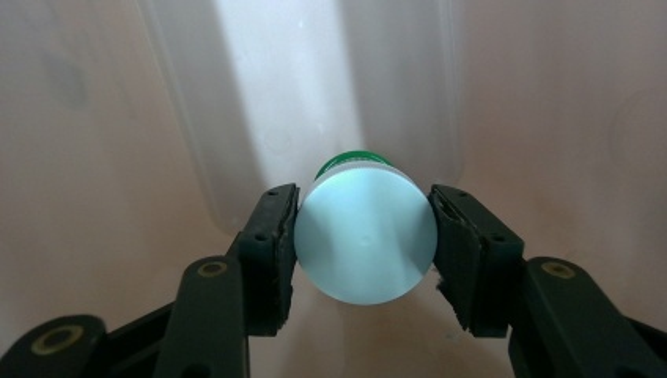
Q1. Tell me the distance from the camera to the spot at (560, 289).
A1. Around 2.4 inches.

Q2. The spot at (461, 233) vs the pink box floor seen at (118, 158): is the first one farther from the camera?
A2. No.

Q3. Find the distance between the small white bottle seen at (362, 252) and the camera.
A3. Around 3.5 inches.

